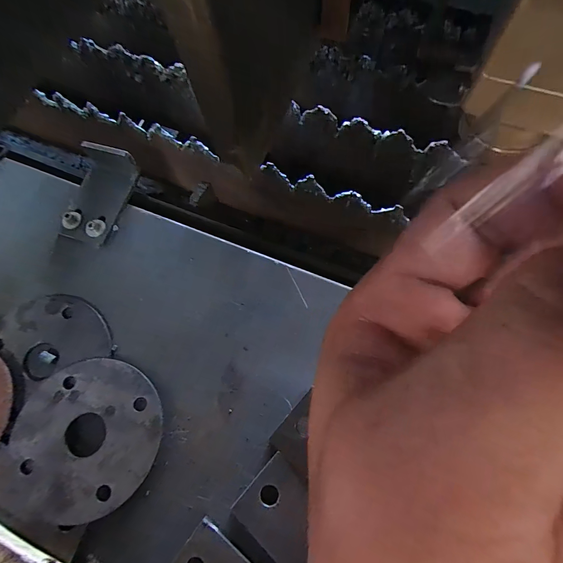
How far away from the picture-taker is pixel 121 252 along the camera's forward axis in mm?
316

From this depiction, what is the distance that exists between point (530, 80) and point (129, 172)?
300 mm

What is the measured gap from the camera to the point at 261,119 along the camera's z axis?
17.1cm

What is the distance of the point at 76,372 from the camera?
0.273m

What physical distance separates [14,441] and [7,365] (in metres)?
0.061

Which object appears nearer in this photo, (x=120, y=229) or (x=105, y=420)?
(x=105, y=420)

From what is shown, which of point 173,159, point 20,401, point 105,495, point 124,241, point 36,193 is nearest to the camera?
point 105,495

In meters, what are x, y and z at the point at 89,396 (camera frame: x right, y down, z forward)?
(-0.147, 0.088, 0.266)

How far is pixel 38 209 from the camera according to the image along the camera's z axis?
441mm

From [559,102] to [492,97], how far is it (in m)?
0.023

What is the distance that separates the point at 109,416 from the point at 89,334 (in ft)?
0.220

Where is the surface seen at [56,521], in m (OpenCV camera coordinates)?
(-0.151, 0.161, 0.233)

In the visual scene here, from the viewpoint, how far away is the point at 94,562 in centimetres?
20.9

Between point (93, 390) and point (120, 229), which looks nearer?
point (93, 390)

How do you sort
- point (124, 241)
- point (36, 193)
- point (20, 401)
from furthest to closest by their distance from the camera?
point (36, 193) → point (124, 241) → point (20, 401)

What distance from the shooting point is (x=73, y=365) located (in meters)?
0.276

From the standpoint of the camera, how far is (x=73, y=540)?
0.236 meters

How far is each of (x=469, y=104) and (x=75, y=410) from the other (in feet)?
1.026

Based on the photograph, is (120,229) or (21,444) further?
(120,229)

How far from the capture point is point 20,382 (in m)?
0.272

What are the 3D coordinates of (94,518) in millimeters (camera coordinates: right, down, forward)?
(-125, 158, 232)

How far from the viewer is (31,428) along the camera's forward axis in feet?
0.839

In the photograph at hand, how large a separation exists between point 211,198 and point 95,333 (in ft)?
0.678
